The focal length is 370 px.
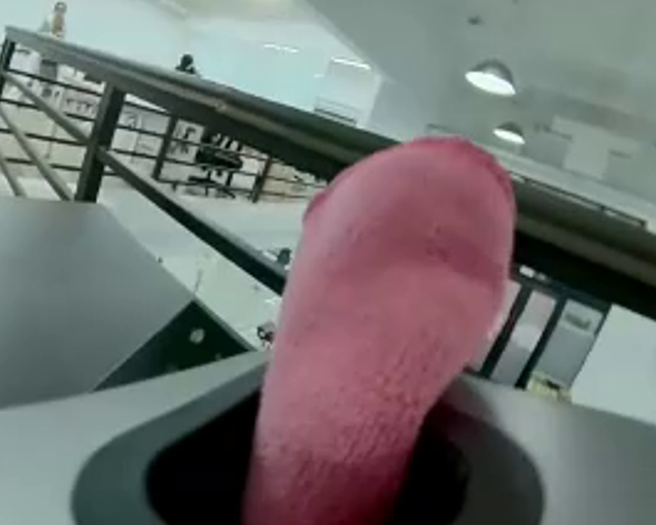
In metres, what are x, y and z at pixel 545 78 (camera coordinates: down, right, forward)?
(-2.611, 3.351, 4.693)

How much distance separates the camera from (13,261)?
349mm

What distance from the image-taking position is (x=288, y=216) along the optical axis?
397.2 cm

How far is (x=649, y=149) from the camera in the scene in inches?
181.52

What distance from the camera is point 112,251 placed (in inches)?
18.90

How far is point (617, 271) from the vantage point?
31.2cm

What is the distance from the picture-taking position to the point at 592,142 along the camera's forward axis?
4.758 meters

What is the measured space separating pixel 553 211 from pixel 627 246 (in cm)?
7.9

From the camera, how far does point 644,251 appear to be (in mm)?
298

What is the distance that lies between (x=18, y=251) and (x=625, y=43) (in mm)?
5231

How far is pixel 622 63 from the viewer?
3.478m

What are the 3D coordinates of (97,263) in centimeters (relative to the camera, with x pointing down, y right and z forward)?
(1.3, -29.1, 43.7)

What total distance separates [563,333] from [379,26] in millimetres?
6829

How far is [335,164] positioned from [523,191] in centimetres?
22.3

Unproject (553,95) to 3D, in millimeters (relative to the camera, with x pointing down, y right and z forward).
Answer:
(-2488, 3662, 5030)

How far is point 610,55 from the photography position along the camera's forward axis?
3.468 metres

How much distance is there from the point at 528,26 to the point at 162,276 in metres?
4.991
